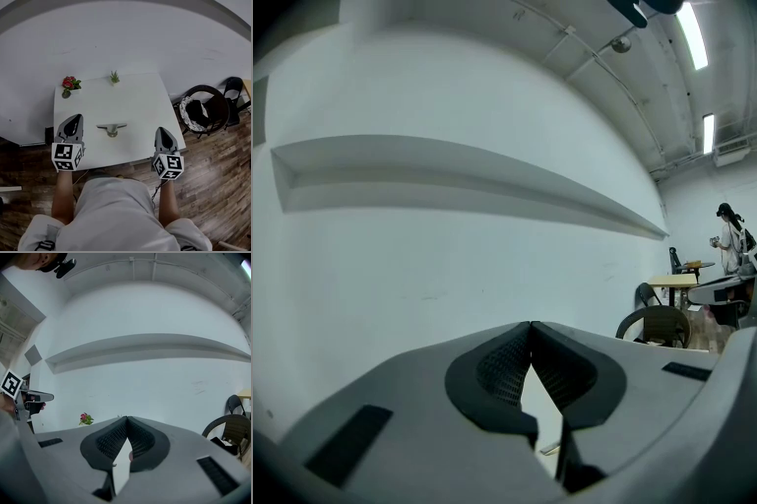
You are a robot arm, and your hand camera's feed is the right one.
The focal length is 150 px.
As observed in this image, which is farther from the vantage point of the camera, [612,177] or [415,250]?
[612,177]

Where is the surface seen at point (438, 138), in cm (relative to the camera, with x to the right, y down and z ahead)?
(-20.4, -32.3, 36.4)

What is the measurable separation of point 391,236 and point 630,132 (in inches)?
140.95

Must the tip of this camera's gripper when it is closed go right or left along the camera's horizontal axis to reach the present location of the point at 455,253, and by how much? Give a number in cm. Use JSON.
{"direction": "left", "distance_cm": 19.6}

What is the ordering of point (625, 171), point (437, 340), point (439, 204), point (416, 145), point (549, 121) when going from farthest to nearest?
1. point (625, 171)
2. point (549, 121)
3. point (439, 204)
4. point (437, 340)
5. point (416, 145)

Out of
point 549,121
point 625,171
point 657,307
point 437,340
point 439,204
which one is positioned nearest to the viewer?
point 437,340

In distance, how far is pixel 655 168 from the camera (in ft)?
7.812

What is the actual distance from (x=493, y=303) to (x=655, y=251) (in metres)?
3.045

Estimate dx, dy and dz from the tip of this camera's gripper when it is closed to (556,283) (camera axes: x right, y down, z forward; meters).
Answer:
(0.217, 0.100, 0.576)

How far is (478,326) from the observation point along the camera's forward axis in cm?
50.3

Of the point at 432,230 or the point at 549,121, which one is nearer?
the point at 432,230

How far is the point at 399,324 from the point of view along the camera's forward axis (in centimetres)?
39.9

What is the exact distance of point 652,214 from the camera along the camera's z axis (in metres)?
1.517

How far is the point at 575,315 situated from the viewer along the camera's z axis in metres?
0.718

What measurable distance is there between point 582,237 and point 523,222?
1.412ft

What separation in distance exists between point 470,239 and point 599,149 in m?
1.210

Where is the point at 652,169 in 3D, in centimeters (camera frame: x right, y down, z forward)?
(385.2, -226.7, 250.1)

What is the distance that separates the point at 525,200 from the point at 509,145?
258 mm

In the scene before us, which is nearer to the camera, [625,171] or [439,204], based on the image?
[439,204]

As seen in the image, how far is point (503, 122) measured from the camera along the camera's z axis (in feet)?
1.583

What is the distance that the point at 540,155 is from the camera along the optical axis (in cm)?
53.7

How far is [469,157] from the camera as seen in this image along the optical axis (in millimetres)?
450

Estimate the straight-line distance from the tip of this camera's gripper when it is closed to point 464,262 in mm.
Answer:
442

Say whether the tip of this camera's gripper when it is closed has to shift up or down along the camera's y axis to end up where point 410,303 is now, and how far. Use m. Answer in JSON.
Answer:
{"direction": "down", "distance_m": 0.106}

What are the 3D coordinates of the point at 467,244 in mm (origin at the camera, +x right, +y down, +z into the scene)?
(-134, -26, 527)

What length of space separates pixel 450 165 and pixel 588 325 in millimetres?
1062

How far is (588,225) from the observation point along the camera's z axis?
2.880ft
